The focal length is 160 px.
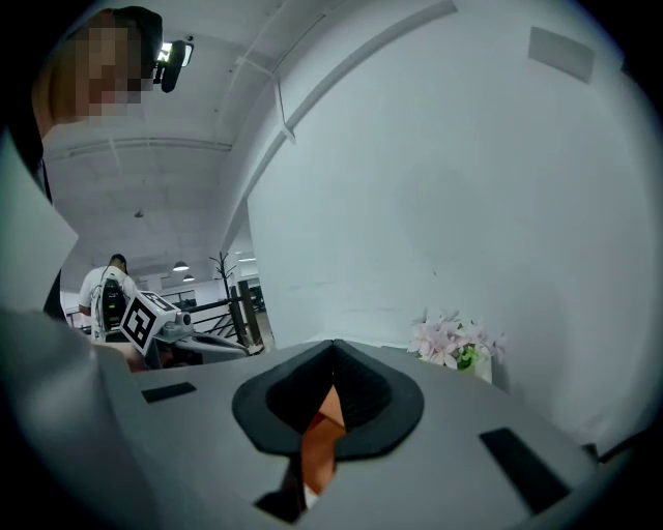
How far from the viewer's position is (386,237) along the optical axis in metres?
0.57

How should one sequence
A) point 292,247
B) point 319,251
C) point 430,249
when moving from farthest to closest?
point 292,247
point 319,251
point 430,249

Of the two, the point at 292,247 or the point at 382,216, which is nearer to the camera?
the point at 382,216

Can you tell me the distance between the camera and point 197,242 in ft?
13.68

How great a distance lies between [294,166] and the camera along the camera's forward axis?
0.93 m

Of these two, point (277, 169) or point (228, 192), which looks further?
point (228, 192)

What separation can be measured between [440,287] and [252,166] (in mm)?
1773

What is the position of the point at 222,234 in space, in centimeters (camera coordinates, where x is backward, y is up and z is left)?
(-271.2, 57.4, 221.5)

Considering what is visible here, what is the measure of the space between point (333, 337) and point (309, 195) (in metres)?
0.81

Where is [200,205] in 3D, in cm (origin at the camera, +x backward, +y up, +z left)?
(-319.5, 149.7, 344.0)

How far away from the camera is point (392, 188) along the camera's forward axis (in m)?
0.53

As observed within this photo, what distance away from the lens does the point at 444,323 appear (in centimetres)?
30.9

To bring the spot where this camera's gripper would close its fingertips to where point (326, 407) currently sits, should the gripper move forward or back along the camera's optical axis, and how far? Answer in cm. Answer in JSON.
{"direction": "forward", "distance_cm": 15.6}

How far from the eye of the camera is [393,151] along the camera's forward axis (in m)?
0.50

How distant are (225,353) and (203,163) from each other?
3.53 meters

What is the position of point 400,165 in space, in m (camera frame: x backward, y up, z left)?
(-0.488, 0.357, -0.243)

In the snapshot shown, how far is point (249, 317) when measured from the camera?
242.8 centimetres

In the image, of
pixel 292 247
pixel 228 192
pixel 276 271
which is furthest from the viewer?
pixel 228 192

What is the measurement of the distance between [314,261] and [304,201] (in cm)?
37.0

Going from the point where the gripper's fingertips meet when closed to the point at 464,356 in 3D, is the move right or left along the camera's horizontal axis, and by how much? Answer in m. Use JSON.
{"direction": "right", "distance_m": 0.263}

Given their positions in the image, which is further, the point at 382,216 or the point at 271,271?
the point at 271,271

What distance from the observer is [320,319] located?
922 millimetres

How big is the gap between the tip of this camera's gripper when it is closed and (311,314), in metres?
0.94

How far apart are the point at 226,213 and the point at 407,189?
2.79 metres

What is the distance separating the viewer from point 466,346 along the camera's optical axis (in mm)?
236

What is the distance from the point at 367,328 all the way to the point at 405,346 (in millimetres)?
201

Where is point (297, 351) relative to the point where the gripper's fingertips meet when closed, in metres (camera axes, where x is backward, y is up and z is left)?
(0.017, -0.003, 0.015)
